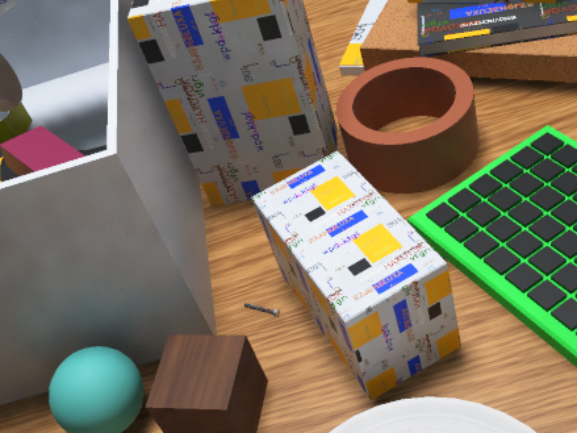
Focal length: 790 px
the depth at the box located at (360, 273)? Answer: 432 millimeters.
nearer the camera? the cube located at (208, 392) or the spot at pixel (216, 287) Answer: The cube located at (208, 392).
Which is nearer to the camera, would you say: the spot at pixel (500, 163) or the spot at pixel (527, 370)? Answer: The spot at pixel (527, 370).
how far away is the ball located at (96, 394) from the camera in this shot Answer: 457 millimeters.
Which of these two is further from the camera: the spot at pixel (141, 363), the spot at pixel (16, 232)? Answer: The spot at pixel (141, 363).
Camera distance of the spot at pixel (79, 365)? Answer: 466 millimeters.
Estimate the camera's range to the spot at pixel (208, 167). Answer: 592 millimeters.
